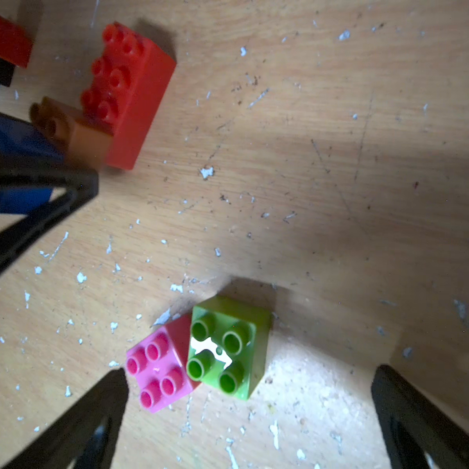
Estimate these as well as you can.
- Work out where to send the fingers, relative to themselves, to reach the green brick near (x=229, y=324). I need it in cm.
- Left 0.6 centimeters / up 0.5 centimeters / forward 2.1 centimeters
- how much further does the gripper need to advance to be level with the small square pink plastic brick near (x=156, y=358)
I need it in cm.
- Approximately 2.2 centimeters
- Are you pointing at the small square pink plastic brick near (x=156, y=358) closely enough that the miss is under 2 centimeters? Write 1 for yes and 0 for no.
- 0
